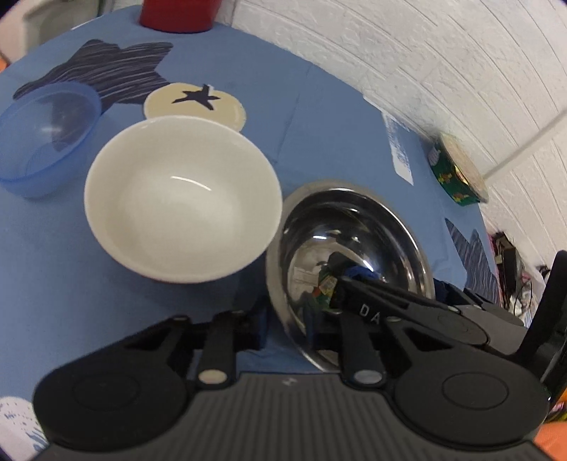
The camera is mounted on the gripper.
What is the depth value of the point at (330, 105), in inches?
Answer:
Roughly 13.8 in
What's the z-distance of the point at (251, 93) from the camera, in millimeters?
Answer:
Roughly 278 mm
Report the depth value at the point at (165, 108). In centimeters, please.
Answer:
Roughly 21.0 cm
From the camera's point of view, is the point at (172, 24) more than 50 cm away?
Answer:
No
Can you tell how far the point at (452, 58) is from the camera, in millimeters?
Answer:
Roughly 333 mm
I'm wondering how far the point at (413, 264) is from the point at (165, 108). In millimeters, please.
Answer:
Roughly 259 mm
